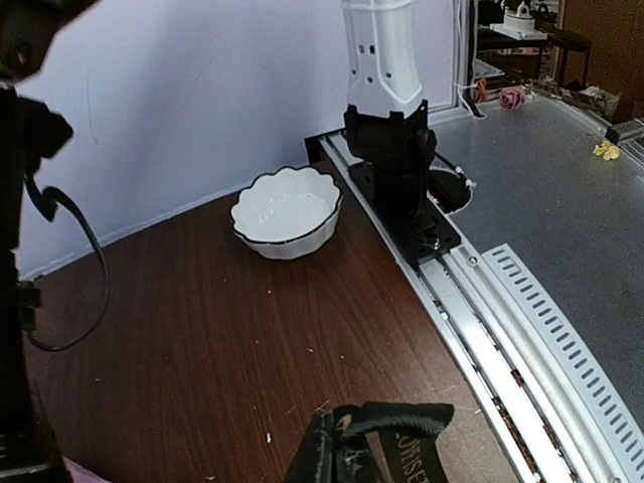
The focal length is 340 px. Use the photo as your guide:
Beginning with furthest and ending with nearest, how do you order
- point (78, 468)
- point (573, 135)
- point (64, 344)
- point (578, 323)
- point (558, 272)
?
point (573, 135) > point (64, 344) > point (558, 272) > point (578, 323) > point (78, 468)

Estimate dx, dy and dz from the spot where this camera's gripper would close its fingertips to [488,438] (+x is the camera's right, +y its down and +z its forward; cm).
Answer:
(13.2, 10.5, 14.2)

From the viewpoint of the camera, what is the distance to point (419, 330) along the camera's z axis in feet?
1.032

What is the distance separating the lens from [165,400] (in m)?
0.300

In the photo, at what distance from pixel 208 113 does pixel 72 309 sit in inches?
14.44

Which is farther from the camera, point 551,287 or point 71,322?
point 71,322

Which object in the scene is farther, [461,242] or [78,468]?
[461,242]

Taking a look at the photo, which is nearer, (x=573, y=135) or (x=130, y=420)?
(x=130, y=420)

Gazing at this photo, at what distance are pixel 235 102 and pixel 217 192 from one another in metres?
0.165

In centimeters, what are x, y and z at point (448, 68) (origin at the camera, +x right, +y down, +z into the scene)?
(21.5, -33.3, 53.2)

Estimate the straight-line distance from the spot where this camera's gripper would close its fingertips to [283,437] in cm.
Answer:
20.9

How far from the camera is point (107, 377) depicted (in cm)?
32.4

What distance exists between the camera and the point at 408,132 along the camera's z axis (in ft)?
0.980

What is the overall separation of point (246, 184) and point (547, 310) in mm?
492

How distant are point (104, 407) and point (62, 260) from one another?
0.384 meters

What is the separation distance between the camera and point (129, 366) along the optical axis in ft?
1.084

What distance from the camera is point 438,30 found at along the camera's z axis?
0.476m

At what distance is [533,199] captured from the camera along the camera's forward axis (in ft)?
1.306

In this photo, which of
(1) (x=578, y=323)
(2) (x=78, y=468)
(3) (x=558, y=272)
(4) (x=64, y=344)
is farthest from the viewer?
(4) (x=64, y=344)

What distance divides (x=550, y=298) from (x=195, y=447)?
38.6 cm

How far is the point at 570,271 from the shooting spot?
31.9 cm

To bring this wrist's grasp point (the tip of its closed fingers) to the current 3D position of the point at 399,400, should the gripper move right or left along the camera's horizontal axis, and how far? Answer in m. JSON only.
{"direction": "right", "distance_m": 0.060}

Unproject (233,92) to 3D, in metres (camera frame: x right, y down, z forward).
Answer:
(-0.146, -0.242, 0.461)

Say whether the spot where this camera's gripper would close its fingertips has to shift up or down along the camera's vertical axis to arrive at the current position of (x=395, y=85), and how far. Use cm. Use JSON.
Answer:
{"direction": "up", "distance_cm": 19.7}

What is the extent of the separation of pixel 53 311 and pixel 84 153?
257 millimetres

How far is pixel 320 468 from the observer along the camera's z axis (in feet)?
0.213

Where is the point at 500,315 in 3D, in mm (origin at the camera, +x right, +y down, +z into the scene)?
(170, 64, 306)
